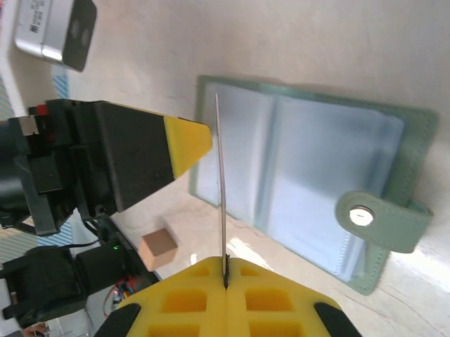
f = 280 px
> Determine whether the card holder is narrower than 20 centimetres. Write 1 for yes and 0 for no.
1
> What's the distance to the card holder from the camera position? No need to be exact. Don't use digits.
Thirteen centimetres.
